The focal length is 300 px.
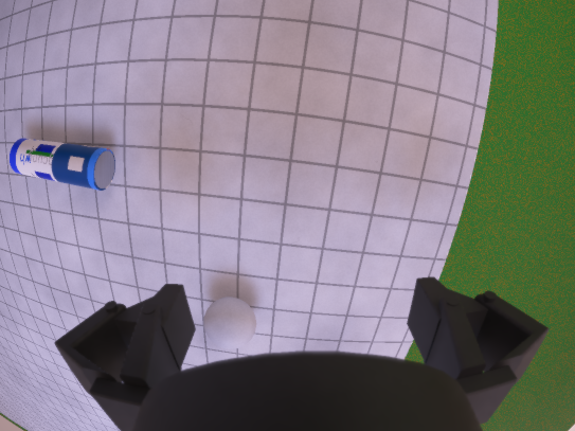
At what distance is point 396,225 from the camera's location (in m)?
0.147

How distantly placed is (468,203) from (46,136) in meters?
1.228

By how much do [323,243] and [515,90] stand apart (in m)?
1.199

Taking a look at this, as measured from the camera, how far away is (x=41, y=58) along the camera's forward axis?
11.8 centimetres

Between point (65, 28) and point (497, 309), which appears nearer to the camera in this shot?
point (497, 309)

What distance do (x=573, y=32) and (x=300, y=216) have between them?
157.0 centimetres

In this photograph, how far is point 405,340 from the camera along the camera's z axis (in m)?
0.176

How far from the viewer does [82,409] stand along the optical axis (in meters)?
0.246

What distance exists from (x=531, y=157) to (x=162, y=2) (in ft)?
4.423

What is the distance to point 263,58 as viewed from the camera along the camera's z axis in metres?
0.120

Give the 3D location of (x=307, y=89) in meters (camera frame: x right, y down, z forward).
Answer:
(0.008, -0.056, 0.125)

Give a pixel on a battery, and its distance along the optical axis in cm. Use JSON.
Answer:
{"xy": [64, 162], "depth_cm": 12.0}

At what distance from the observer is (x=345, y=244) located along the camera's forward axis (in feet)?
0.497

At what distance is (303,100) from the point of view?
0.416 ft

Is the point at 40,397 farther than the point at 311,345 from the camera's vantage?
Yes

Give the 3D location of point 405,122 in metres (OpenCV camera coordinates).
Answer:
(0.054, -0.043, 0.128)

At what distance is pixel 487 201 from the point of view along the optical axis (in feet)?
3.336

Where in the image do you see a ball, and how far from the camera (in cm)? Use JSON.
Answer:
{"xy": [230, 323], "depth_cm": 14.2}
